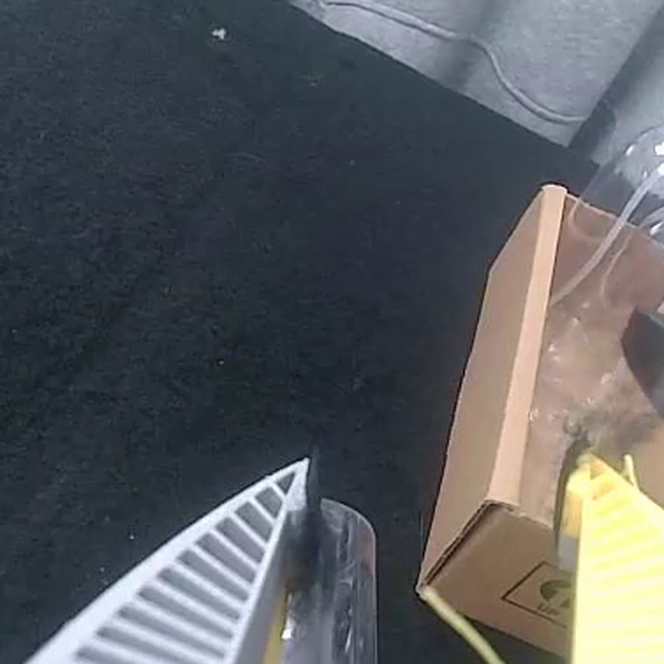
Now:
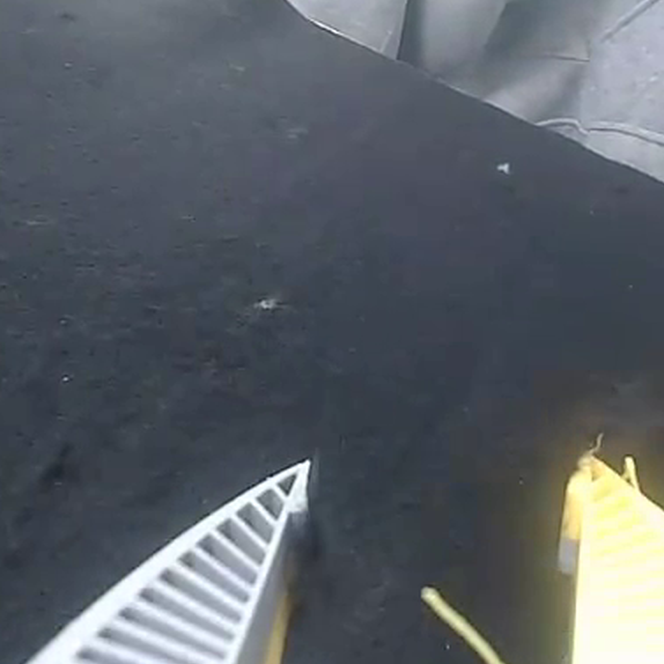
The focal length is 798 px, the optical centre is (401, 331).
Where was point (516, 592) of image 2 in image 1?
[215, 474]
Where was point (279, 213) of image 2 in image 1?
out of view
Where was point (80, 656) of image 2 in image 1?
on the gripper
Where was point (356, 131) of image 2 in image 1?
out of view
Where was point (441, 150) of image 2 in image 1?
[146, 9]
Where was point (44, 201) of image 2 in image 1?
out of view
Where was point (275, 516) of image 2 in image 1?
on the gripper
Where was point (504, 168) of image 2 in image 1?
[220, 33]
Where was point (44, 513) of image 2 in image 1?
out of view
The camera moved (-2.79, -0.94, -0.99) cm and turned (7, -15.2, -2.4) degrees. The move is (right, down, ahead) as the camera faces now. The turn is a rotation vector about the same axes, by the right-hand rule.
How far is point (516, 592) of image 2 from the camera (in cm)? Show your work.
Match in image 1: (215, 474)
Lens distortion: small
With the camera's turn undone = (215, 474) rotated by (-7, 15.2, 2.4) degrees = (420, 569)
Parallax in x = 420 - 516 = -96 px
Pixels from centre = 420 - 401 = 19 px
Depth = (focal length * move right - pixels from centre * move ahead) / parallax = (798 * (-2.79) - 19 * (-0.99)) / (-96) = (-2226.42 - (-18.81)) / (-96) = -2207.61 / (-96) = 23.0 cm
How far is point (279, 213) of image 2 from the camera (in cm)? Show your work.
Match in image 1: out of view, so can't triangulate
Estimated depth ≈ 32.6 cm
